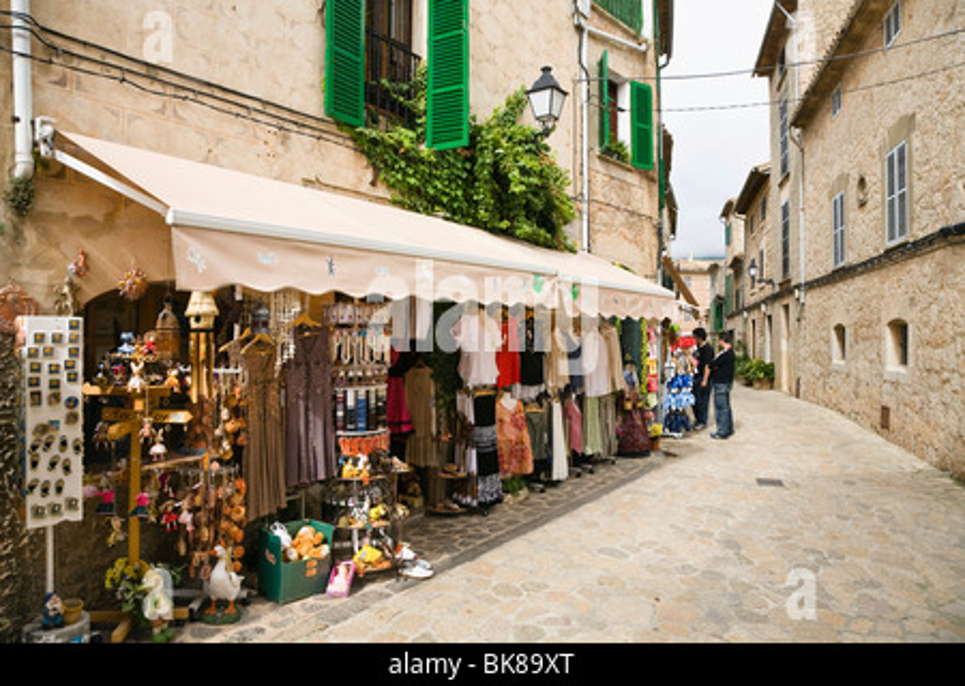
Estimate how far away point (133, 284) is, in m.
3.998
